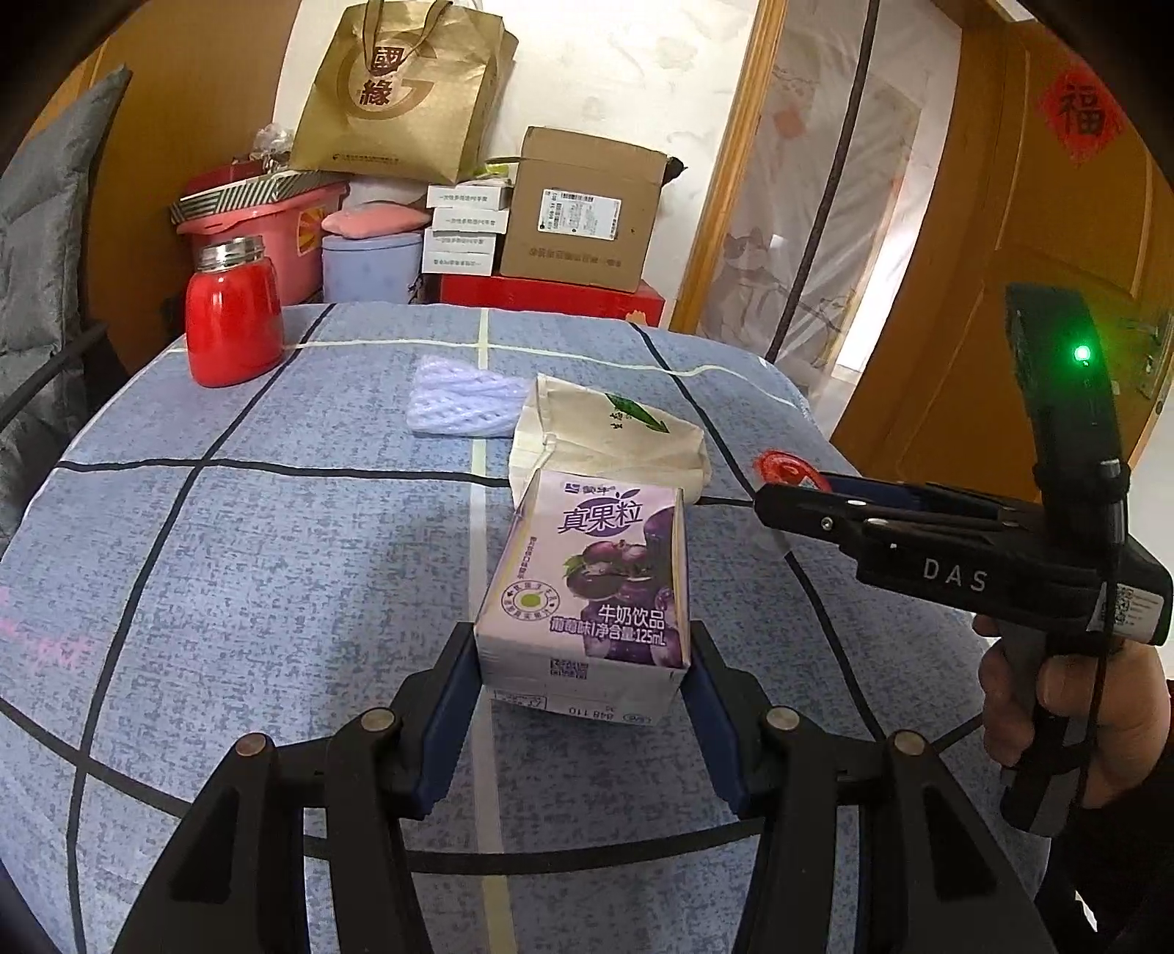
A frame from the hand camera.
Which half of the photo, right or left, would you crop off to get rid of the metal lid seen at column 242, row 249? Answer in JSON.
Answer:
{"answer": "left"}
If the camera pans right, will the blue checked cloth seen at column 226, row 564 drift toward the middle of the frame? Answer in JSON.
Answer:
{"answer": "no"}
